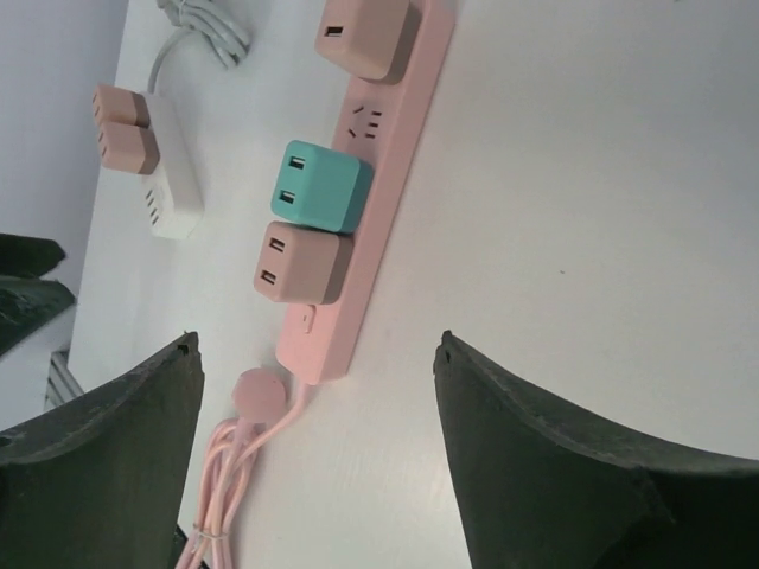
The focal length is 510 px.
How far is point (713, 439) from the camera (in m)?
0.189
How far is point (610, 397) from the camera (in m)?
0.216
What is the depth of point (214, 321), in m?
0.448
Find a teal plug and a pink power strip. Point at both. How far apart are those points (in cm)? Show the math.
Teal plug: at (325, 178), depth ≈ 26.2 cm
Pink power strip: at (321, 328), depth ≈ 30.9 cm
Difference across the image ≈ 8.1 cm
Depth difference = 30.9 − 26.2 = 4.7 cm
Total distance = √(difference across the image² + depth difference²) = √(8.1² + 4.7²) = 9.4 cm
